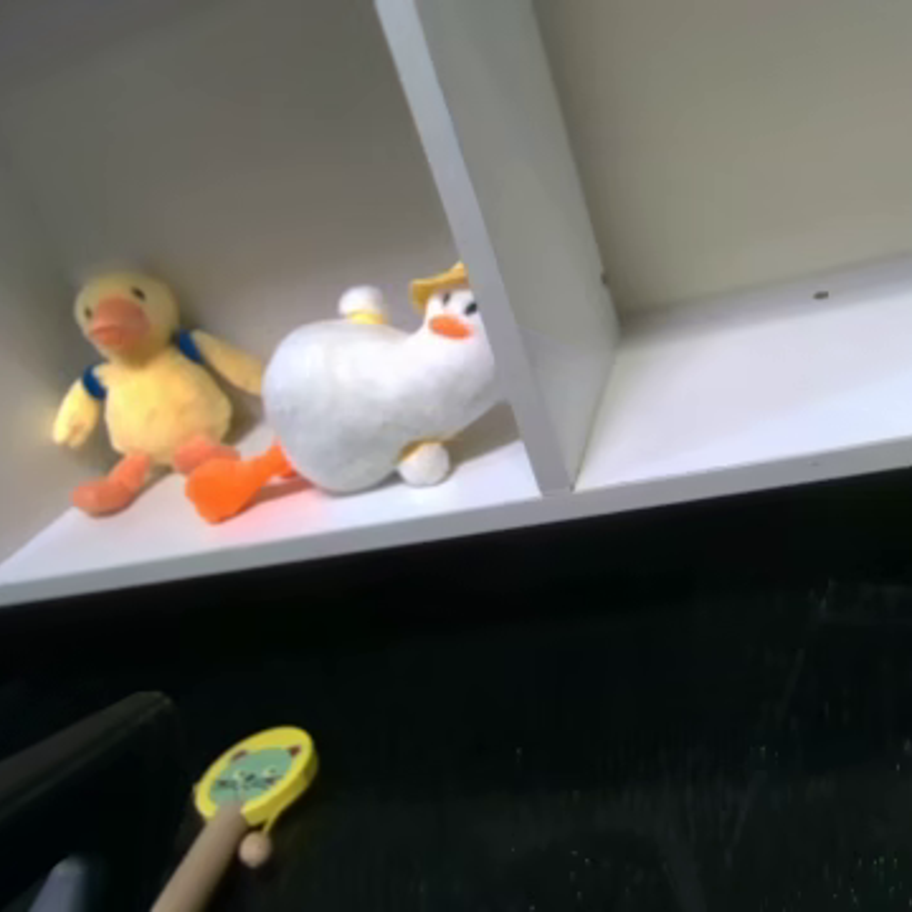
Q: So in this frame, is the gripper off to the right or the left of the yellow duck plush at <143, 381>? Answer in JSON.
A: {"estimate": "right"}
Q: Which side should the gripper move toward to increase its distance from the white goose plush at <371, 391>? Answer in JSON.
A: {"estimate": "right"}
Q: would the gripper's fingertips end up beyond the yellow duck plush at <143, 381> after going 80 centimetres forward? Answer in JSON.
A: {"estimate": true}
